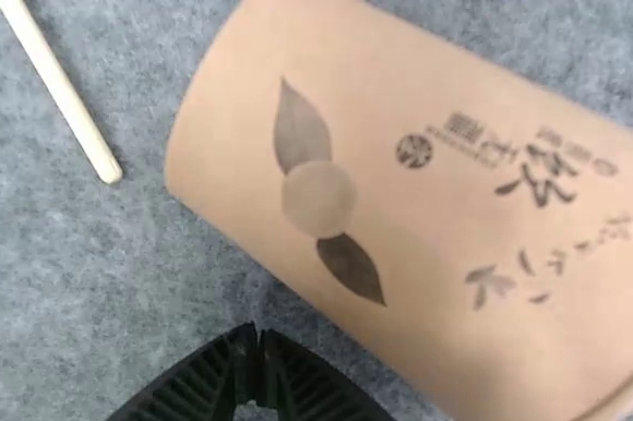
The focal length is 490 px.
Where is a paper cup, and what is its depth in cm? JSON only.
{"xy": [404, 218], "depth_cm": 8.0}
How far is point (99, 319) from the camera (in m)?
0.128
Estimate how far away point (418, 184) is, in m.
0.079
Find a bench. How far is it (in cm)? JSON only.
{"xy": [32, 328], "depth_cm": 12.5}
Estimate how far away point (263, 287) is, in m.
0.135
